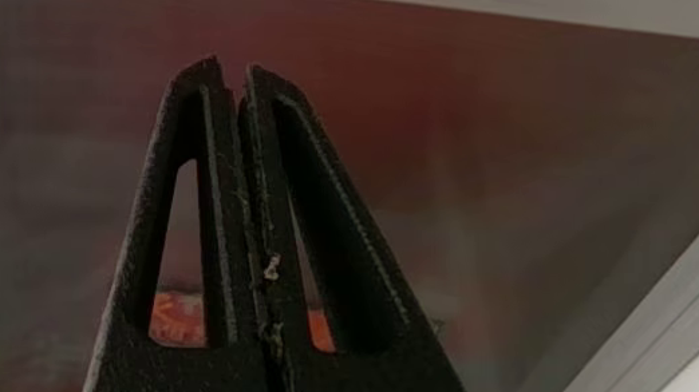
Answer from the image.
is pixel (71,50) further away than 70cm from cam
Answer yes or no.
no
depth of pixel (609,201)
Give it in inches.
It's roughly 24.3in from the lens.
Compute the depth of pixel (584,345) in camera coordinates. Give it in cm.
Around 75.5cm.
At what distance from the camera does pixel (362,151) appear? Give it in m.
Roughly 0.575m.
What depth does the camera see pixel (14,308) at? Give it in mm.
It's roughly 717mm from the lens.
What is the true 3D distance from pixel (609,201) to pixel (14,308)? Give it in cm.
Approximately 47.1cm.
